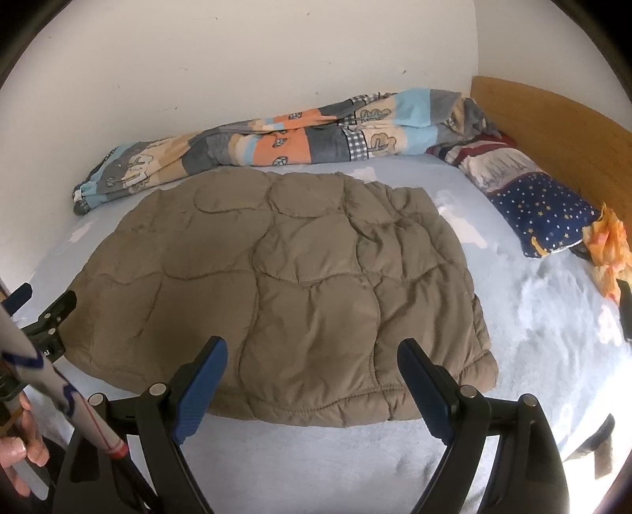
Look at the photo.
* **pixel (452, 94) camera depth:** 52.7 centimetres
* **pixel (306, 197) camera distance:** 27.8 centimetres
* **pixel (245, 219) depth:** 24.2 centimetres
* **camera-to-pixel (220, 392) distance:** 15.9 centimetres
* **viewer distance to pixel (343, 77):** 85.7 centimetres
